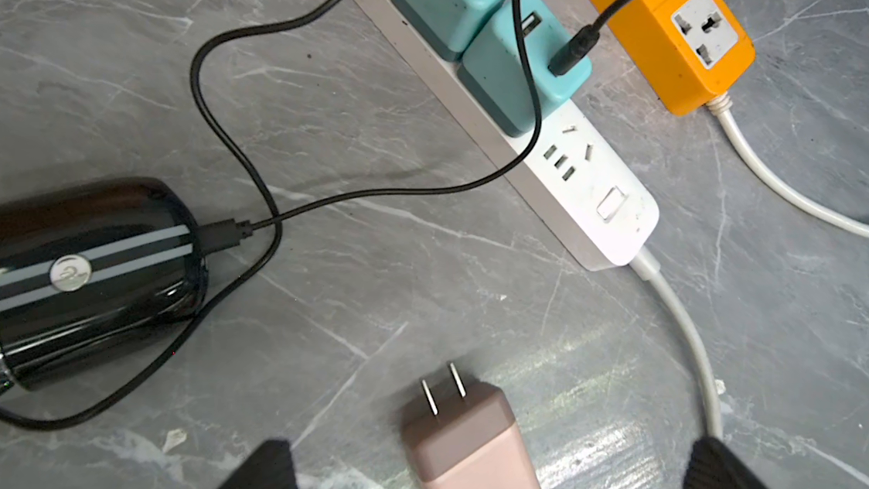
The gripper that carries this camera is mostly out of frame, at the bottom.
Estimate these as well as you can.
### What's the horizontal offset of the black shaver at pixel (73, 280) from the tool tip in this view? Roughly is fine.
Roughly 13 centimeters left for the black shaver at pixel (73, 280).

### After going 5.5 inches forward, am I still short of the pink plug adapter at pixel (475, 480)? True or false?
False.

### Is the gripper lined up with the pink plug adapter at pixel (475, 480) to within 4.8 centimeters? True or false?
False.

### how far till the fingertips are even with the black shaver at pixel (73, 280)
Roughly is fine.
That'd be 7 centimeters.

